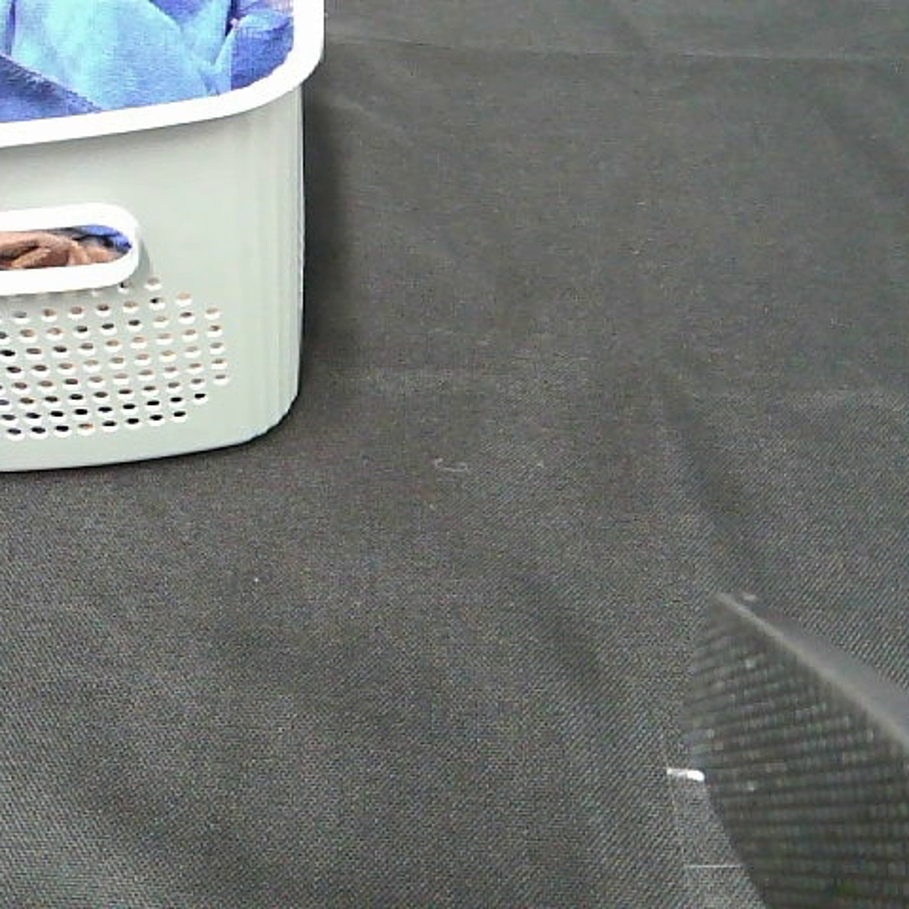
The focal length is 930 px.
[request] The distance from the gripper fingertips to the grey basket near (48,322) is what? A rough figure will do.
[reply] 276 millimetres
